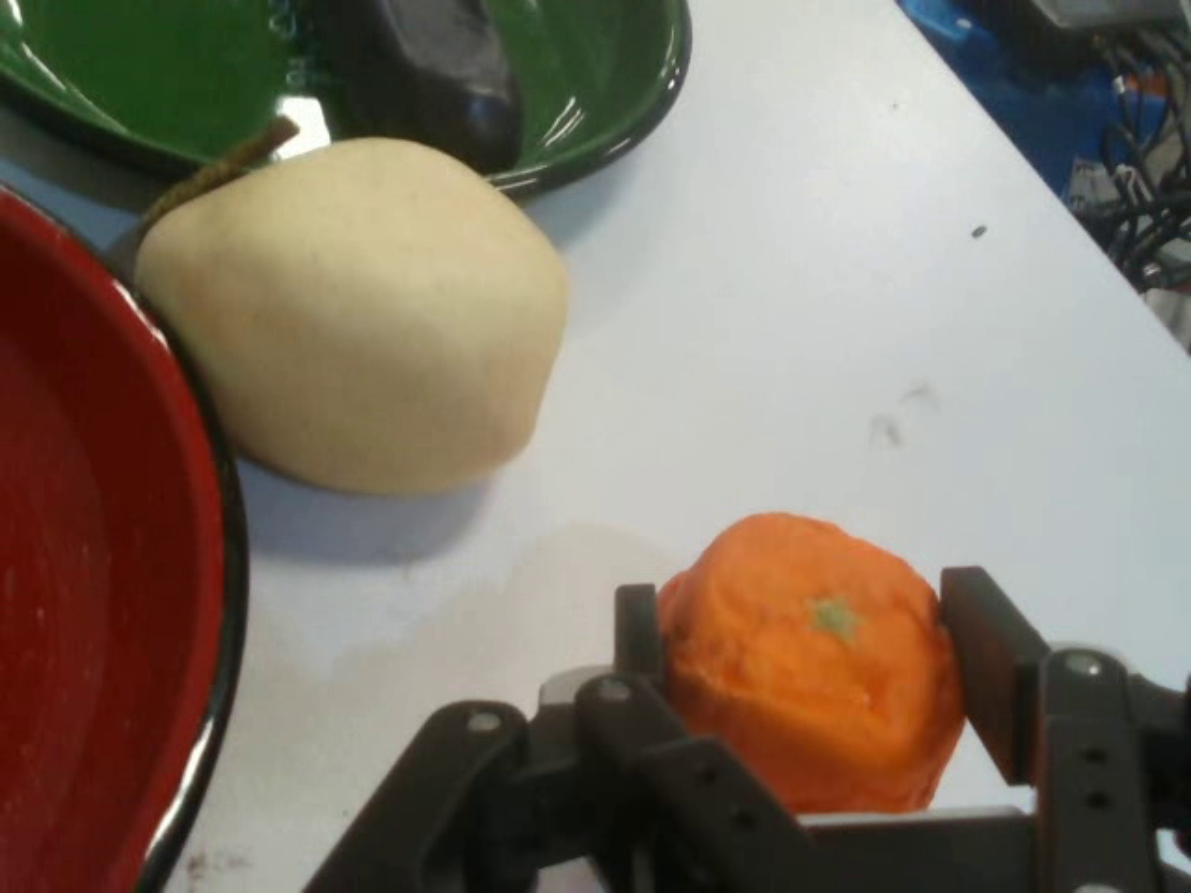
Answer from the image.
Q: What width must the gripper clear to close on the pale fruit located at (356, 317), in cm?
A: approximately 8.8 centimeters
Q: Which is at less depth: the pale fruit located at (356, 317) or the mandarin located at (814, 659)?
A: the mandarin
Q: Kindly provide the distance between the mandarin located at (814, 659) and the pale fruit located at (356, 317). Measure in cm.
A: approximately 10.7 centimeters
